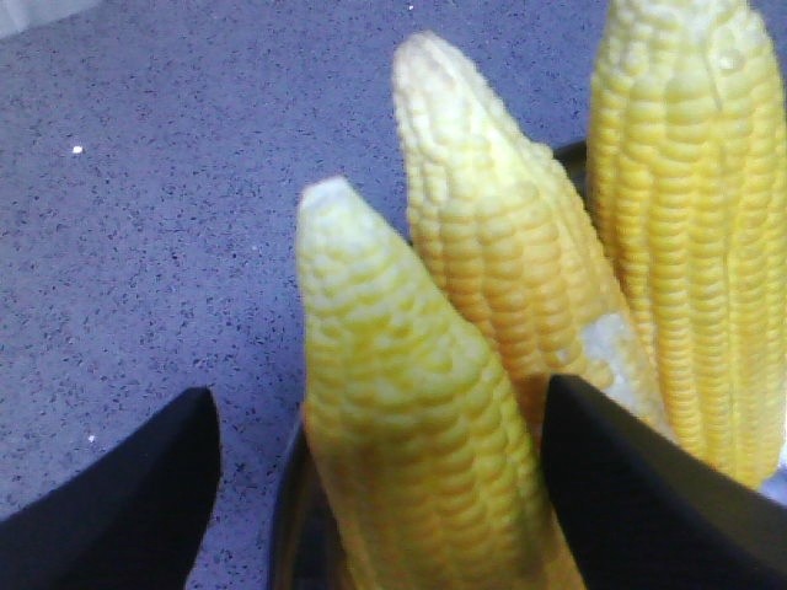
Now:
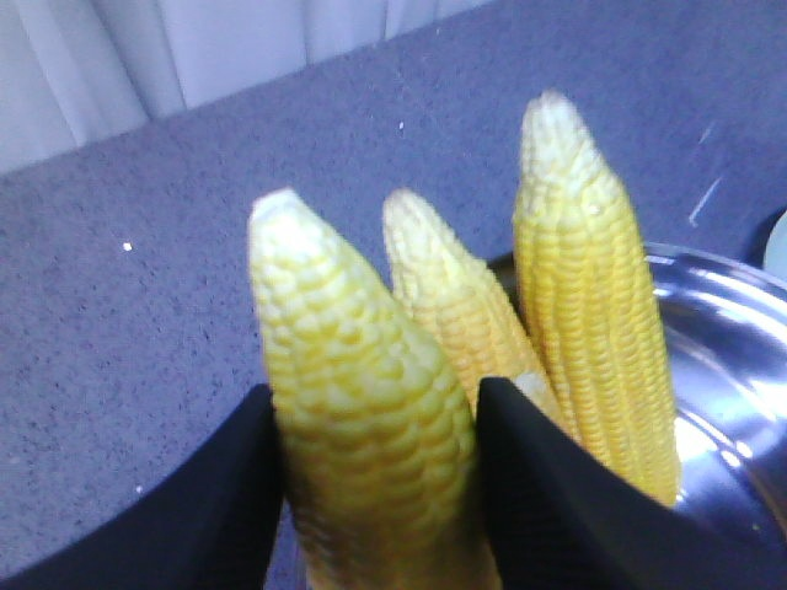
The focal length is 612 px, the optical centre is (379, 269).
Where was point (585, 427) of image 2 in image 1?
[673, 381]
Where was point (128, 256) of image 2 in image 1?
[78, 161]
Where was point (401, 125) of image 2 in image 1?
[410, 9]
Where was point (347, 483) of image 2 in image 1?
on the gripper
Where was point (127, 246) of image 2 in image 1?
[77, 149]
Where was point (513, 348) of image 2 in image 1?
[592, 277]
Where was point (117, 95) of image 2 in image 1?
out of view
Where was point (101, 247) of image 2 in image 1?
[45, 150]
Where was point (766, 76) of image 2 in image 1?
out of view
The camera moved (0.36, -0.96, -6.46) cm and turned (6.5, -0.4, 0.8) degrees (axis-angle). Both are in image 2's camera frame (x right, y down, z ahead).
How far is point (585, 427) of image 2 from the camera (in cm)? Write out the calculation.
Match in image 1: (673, 381)
Lens distortion: small
Corrected for the turn = (673, 381) rotated by (-6.5, 0.4, -0.8) degrees = (689, 451)
Parallax in x = 689 - 585 = 104 px
Pixels from centre = 689 - 379 = 310 px
Depth = (focal length × move right - pixels from centre × move ahead) / parallax = (612 × 0.36 - 310 × (-6.46)) / 104 = (220.32 - (-2002.6)) / 104 = 2222.92 / 104 = 21.4 cm
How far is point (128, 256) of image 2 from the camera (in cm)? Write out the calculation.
Match in image 1: (78, 161)
Lens distortion: small
Corrected for the turn = (78, 161) rotated by (-6.5, 0.4, -0.8) degrees = (86, 236)
Parallax in x = 86 - 128 = -42 px
Pixels from centre = 86 - 379 = -293 px
Depth = (focal length × move right - pixels from centre × move ahead) / parallax = (612 × 0.36 - (-293) × (-6.46)) / (-42) = (220.32 - 1892.78) / (-42) = -1672.46 / (-42) = 39.8 cm
